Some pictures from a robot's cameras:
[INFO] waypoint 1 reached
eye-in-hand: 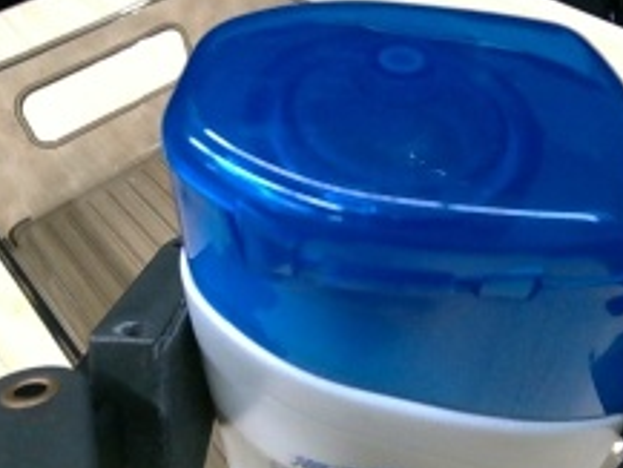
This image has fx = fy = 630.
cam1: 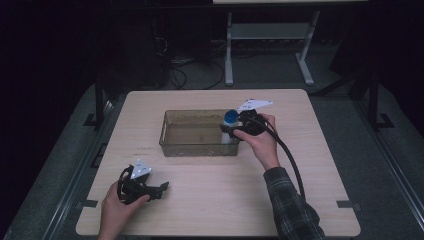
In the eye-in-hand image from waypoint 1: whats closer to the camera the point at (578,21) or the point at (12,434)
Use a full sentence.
Looking at the point at (578,21) and the point at (12,434), the camera sits closer to the point at (12,434).

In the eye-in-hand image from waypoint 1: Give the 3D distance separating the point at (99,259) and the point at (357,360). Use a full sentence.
Taking depth into account, the point at (99,259) and the point at (357,360) are 9.5 inches apart.

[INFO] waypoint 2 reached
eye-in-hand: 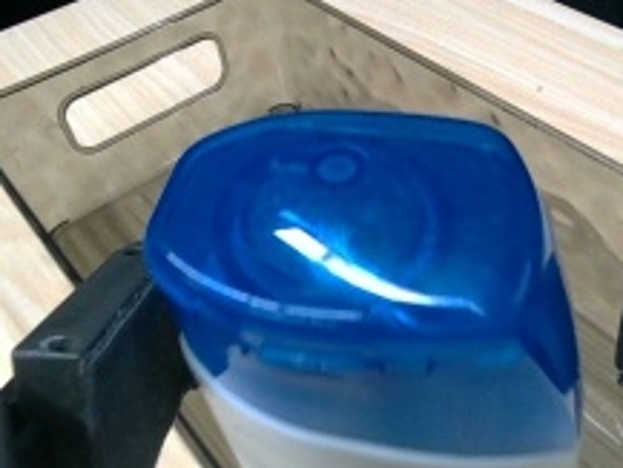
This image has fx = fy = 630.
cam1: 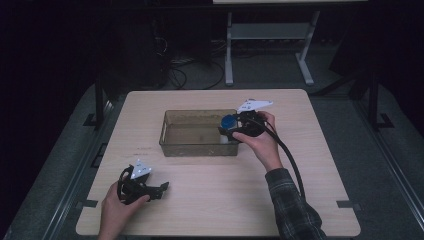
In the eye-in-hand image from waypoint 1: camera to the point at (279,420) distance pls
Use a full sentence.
The point at (279,420) sits 2.9 inches from the camera.

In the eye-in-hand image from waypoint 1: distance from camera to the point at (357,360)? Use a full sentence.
The point at (357,360) appears at a camera distance of 2.5 inches.

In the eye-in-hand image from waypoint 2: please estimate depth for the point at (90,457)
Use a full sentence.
The z-distance from the camera to the point at (90,457) is 2.7 inches.

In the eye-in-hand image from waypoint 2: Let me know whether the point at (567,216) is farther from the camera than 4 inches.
yes

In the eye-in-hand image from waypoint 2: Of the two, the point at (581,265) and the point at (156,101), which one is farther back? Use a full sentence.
Of the pair the point at (581,265) and the point at (156,101), the one farther out is the point at (156,101).

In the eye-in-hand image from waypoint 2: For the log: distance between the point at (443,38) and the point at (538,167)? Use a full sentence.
The point at (443,38) and the point at (538,167) are 7.6 inches apart.

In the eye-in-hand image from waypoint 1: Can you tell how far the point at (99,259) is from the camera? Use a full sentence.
The depth of the point at (99,259) is 11.2 inches.

